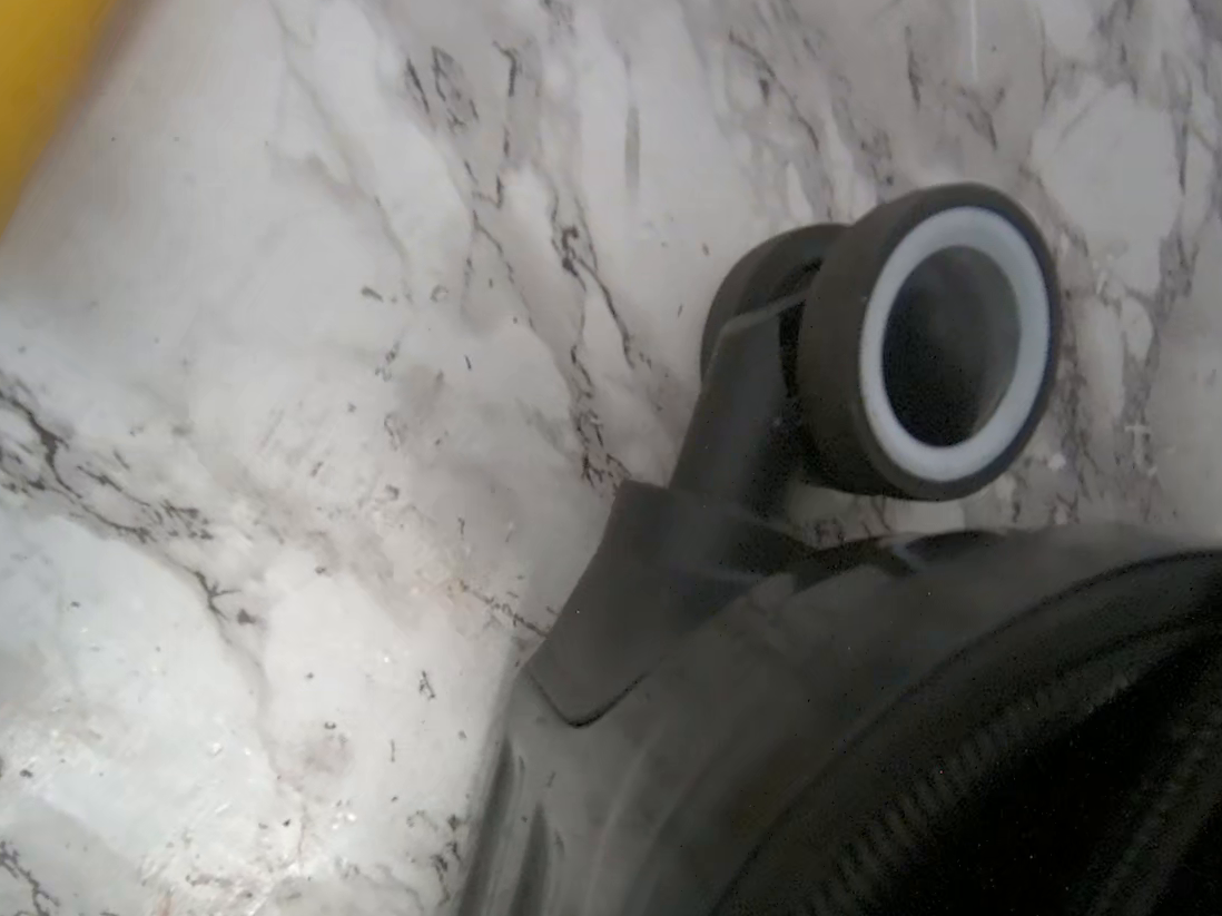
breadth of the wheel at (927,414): 5 cm
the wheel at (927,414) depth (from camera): 14 cm
